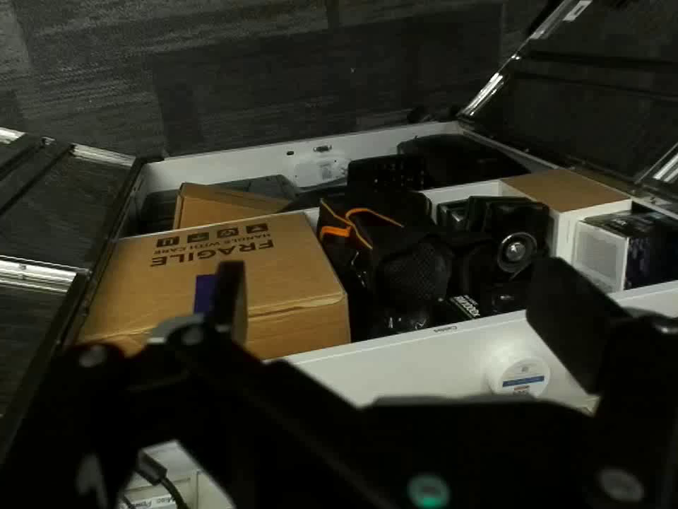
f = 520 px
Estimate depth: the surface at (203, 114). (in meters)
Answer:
approx. 1.338 meters
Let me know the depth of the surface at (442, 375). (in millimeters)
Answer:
approx. 595 millimeters
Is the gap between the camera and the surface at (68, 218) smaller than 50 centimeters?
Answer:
no
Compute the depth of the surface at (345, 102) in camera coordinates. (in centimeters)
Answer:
approx. 140.5 centimeters
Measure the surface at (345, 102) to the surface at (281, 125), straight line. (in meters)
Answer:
approx. 0.183 meters
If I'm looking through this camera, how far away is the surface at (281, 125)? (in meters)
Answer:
approx. 1.388 meters
